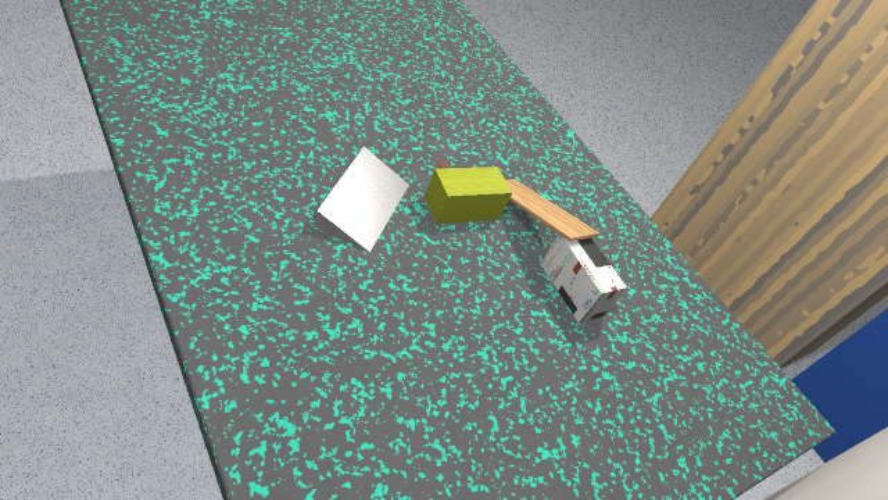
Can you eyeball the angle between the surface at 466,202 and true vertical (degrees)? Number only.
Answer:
2
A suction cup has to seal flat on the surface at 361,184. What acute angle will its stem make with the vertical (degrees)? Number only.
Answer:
21
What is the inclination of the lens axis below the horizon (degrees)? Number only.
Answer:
45
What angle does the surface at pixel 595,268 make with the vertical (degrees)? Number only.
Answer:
89
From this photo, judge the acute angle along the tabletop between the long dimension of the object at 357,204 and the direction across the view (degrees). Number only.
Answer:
72
